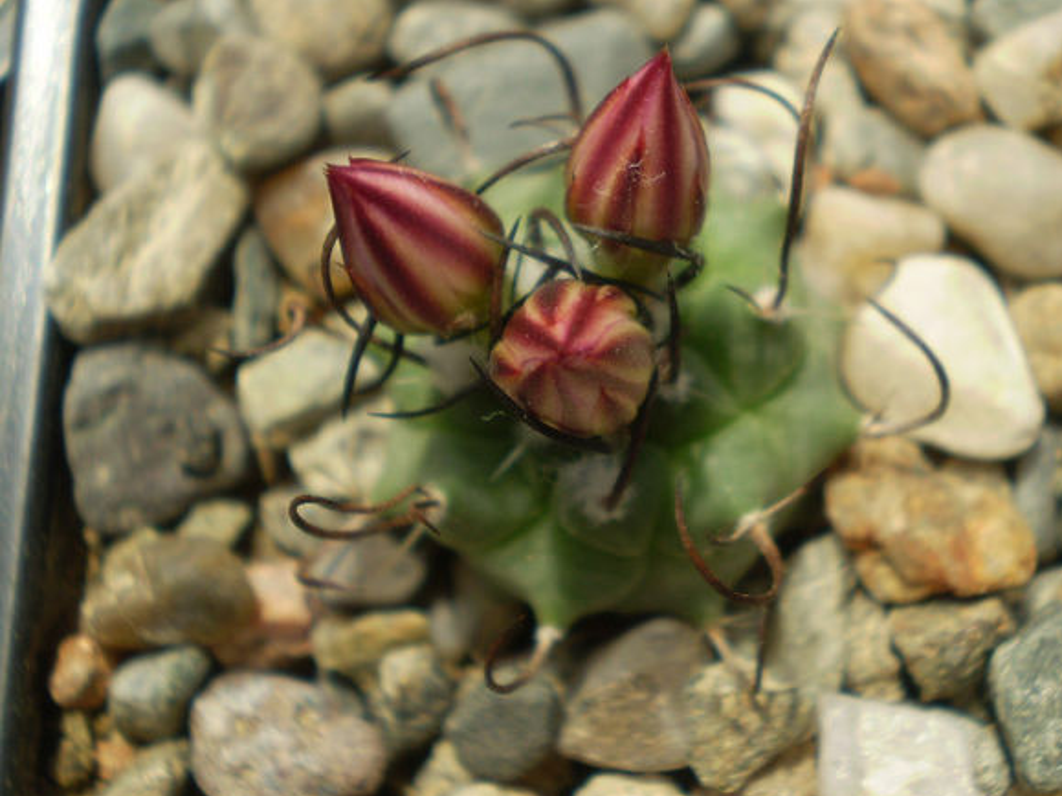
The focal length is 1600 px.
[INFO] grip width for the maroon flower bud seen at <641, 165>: 0.007 metres
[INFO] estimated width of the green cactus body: 0.027 metres
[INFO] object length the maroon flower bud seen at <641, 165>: 0.010 metres
